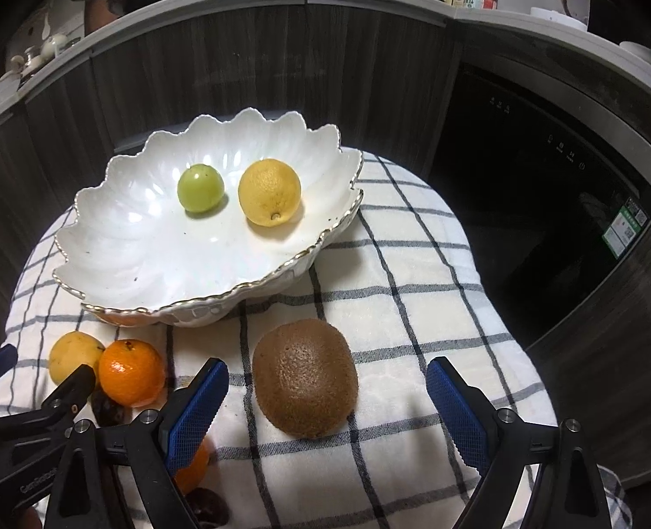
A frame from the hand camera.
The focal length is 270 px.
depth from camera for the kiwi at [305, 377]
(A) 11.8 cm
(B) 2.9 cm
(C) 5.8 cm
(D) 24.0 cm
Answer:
A
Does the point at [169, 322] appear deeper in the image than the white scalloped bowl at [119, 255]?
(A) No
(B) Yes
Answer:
A
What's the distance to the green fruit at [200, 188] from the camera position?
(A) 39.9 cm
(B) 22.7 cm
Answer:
B
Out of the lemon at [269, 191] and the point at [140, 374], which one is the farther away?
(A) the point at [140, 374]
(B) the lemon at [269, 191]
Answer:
B
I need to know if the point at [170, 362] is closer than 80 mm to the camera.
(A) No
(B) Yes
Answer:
A
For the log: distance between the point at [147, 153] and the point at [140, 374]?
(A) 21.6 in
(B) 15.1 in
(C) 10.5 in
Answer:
C
